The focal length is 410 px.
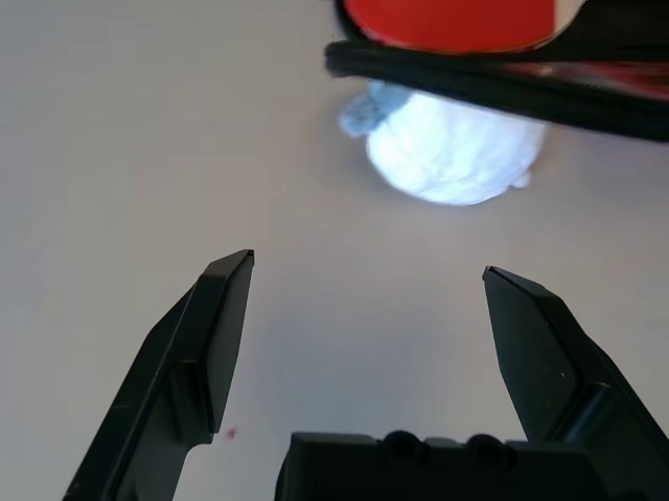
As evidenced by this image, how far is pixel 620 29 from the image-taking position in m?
0.265

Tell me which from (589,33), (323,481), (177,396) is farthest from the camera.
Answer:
(589,33)

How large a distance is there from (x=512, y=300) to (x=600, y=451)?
0.040 metres

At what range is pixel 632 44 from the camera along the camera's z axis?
262mm

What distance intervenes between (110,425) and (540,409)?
0.085 m

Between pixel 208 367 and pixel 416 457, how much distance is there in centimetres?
4.3

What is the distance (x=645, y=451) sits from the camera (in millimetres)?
70

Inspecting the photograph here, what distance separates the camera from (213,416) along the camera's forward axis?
8.7 centimetres

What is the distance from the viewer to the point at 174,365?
77mm

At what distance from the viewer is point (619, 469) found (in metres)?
0.074

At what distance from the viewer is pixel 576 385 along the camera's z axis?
7.9cm

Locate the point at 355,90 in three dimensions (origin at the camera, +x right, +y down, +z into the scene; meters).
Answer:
(0.015, -0.114, 0.289)

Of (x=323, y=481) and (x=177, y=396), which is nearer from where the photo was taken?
(x=323, y=481)

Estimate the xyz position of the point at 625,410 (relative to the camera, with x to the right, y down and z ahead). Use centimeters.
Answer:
(5.2, 2.8, 7.4)

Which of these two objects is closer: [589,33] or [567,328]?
[567,328]

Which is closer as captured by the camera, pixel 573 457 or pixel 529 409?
pixel 573 457

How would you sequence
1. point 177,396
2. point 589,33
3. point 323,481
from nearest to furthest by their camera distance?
1. point 323,481
2. point 177,396
3. point 589,33

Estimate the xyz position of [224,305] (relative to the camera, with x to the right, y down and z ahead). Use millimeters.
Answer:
(-25, 12, 95)

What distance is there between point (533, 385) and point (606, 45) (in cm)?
27.0

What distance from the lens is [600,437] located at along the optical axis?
7.9 cm

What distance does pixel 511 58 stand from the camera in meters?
0.269
